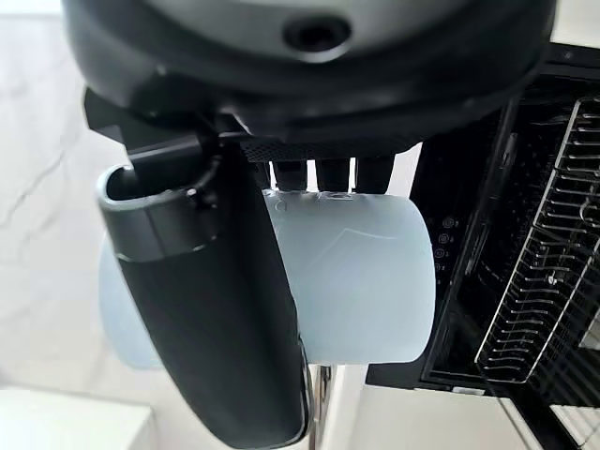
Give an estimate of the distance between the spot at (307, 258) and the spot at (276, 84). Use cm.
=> about 6.4cm
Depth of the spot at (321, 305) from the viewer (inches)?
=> about 3.9in
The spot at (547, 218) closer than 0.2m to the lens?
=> no
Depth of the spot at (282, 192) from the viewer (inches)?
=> about 4.6in
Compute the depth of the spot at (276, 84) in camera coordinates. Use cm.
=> about 4.6cm
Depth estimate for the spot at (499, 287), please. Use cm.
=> about 47.0cm
